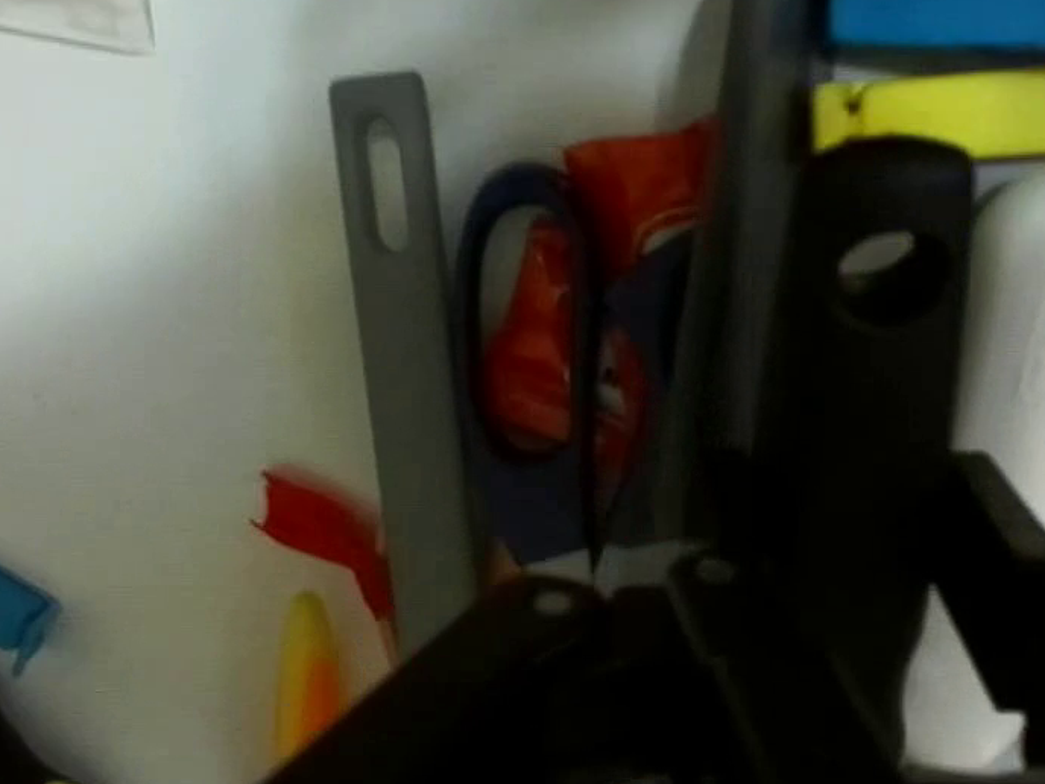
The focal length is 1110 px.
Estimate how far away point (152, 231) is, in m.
0.245
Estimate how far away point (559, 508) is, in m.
0.227
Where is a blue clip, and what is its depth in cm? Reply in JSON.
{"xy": [1001, 0], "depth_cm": 16.9}
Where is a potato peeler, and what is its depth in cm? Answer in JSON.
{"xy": [866, 374], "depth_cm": 15.2}
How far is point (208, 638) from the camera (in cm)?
27.0
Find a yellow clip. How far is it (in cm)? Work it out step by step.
Location: (1027, 107)
Opposite edges: (1001, 71), (1007, 160)
Size in pixels = √((1007 - 1001)² + (160 - 71)²) = 89 px
Real size ≈ 1.5 cm
Distance = focal length × real size / size in pixels = 1110 × 1.5 / 89 = 18.7 cm
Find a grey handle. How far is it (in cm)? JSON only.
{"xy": [403, 342], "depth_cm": 22.7}
